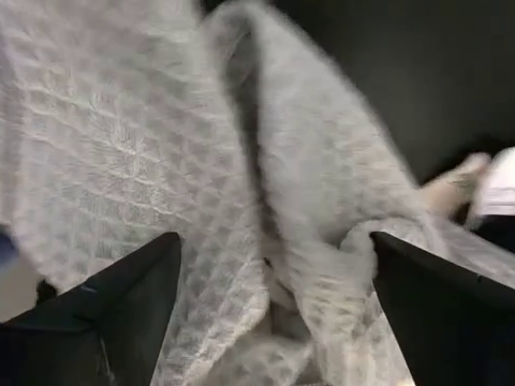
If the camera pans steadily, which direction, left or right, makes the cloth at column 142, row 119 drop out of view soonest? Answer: right
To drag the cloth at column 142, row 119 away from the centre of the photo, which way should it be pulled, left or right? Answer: left
